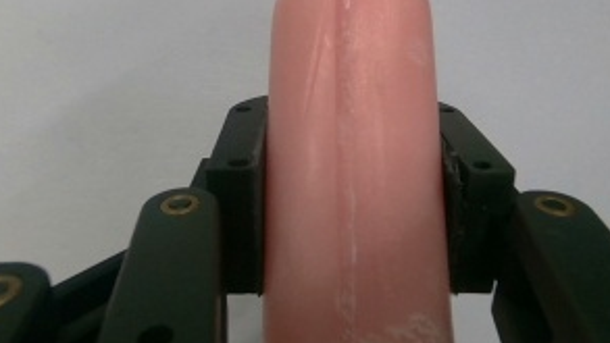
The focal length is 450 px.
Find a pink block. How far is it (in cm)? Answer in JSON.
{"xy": [357, 296], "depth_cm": 7.3}
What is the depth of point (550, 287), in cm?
6.1
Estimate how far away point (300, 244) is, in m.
0.078
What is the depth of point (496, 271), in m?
0.083
